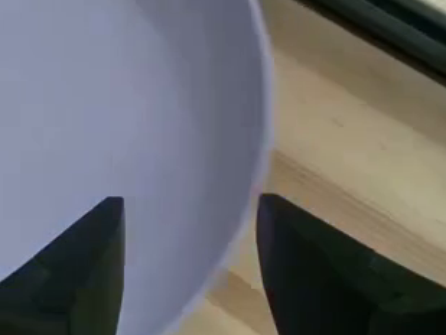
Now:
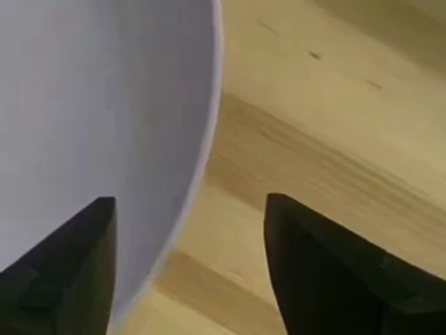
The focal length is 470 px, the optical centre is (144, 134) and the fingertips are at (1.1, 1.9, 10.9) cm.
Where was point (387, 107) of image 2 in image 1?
[392, 164]
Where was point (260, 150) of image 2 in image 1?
[290, 191]
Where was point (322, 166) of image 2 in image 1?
[339, 206]
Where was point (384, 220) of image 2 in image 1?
[389, 250]
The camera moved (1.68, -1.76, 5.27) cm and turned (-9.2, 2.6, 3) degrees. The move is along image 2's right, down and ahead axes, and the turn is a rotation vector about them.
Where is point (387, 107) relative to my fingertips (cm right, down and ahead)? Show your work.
Same point in image 1: (392, 164)
Lens distortion: small
Without the rotation = (392, 164) rotated by (9.2, -2.6, -3) degrees = (366, 76)
Disparity in y = 76 − 107 = -31 px
Pixels from centre = 76 − 134 = -58 px
Depth = (focal length × move down − pixels from centre × move ahead) ÷ disparity = (470 × (-1.76) − (-58) × 5.27) ÷ (-31) = (-827.2 − (-305.66)) ÷ (-31) = -521.54 ÷ (-31) = 16.8 cm
Right of the camera = (x − centre x) × depth ÷ focal length = (387 − 144) × 16.8 ÷ 470 = 8.7 cm
Down from the camera = (y − centre y) × depth ÷ focal length = (107 − 134) × 16.8 ÷ 470 = -1.0 cm
From the fingertips = (right, down, depth) − fingertips = (8.7, -1.0, 16.8) − (1.1, 1.9, 10.9) = (7.6, -2.9, 5.9) cm
Between the fingers? no
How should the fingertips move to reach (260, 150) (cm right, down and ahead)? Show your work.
Same point in image 1: (290, 191)
Lens distortion: small
Without the rotation = (290, 191) rotated by (9.2, -2.6, -3) degrees = (267, 108)
Disparity in y = 108 − 150 = -42 px
Pixels from centre = 108 − 134 = -26 px
Depth = (focal length × move down − pixels from centre × move ahead) ÷ disparity = (470 × (-1.76) − (-26) × 5.27) ÷ (-42) = (-827.2 − (-137.02)) ÷ (-42) = -690.18 ÷ (-42) = 16.4 cm
Right of the camera = (x − centre x) × depth ÷ focal length = (260 − 144) × 16.4 ÷ 470 = 4.0 cm
Down from the camera = (y − centre y) × depth ÷ focal length = (150 − 134) × 16.4 ÷ 470 = 0.6 cm
From the fingertips = (right, down, depth) − fingertips = (4.0, 0.6, 16.4) − (1.1, 1.9, 10.9) = (2.9, -1.3, 5.5) cm
Between the fingers? no
